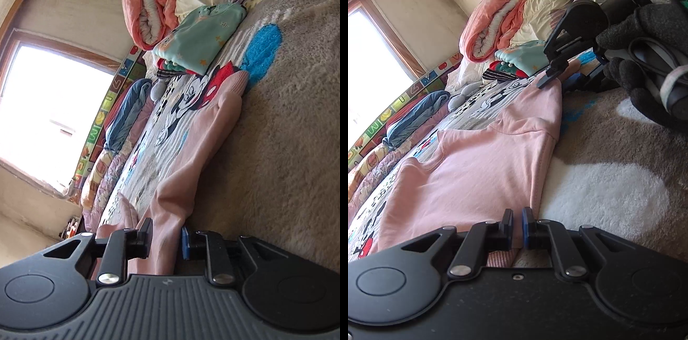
Q: Tell which is farther away: the sleeve at x=194, y=157 or the surface at x=61, y=64.
a) the surface at x=61, y=64 b) the sleeve at x=194, y=157
A: a
Q: Depth estimate for the surface at x=6, y=237, please.
a) 5.5ft b) 9.4ft
A: a
Q: From the camera, how far is the surface at x=83, y=57?
a) 4.7ft b) 3.1ft
A: a
Q: Which would the camera see as farther away: the surface at x=236, y=216 or the surface at x=208, y=149?
a) the surface at x=208, y=149 b) the surface at x=236, y=216
A: a
Q: Estimate the distance from the camera to the surface at x=61, y=78.
a) 5.2ft b) 8.4ft
A: a
Q: So how far away from us is the surface at x=28, y=141 in this picture?
a) 10.1ft b) 5.6ft
A: b
